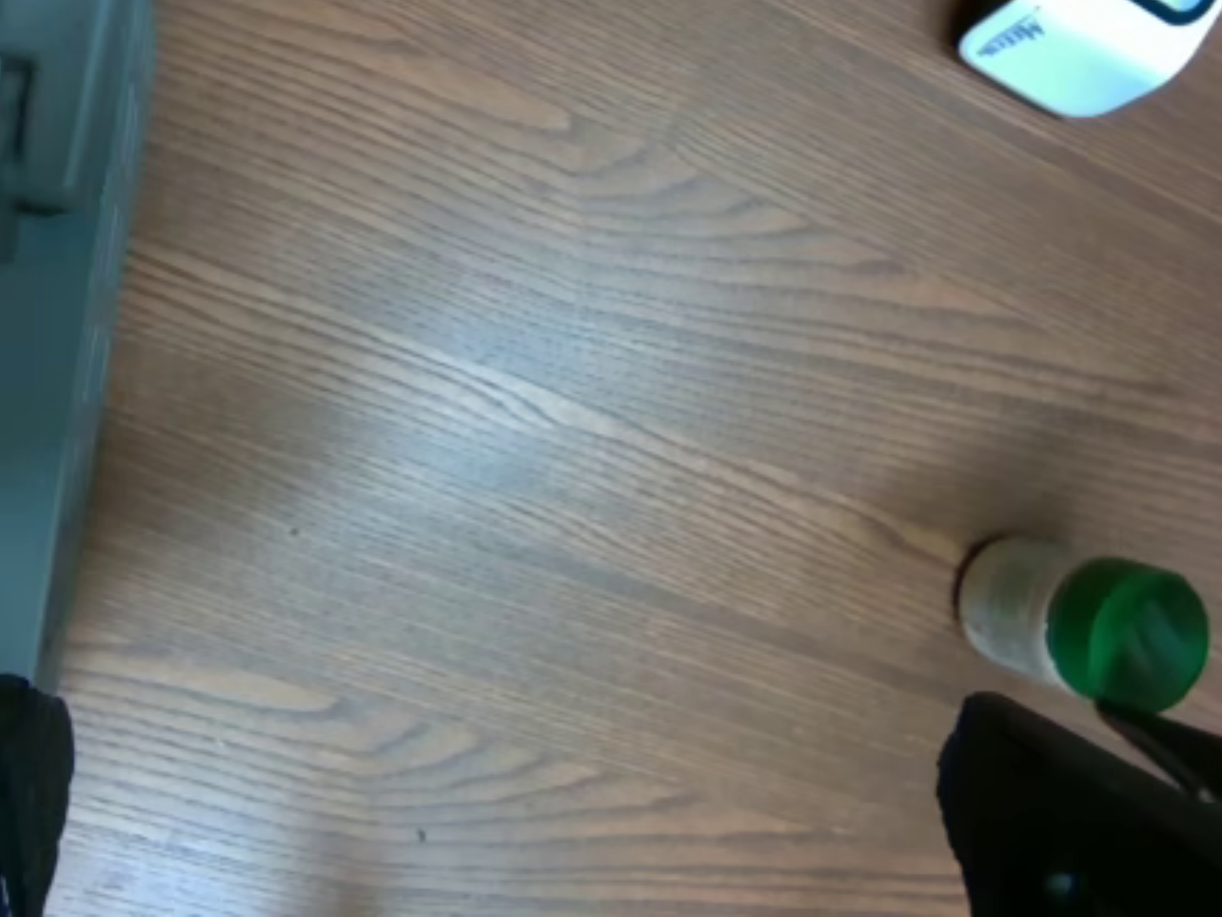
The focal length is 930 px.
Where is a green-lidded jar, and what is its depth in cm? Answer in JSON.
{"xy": [1094, 627], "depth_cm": 39.9}
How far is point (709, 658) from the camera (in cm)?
45.3
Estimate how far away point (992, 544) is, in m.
0.478
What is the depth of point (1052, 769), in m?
0.078
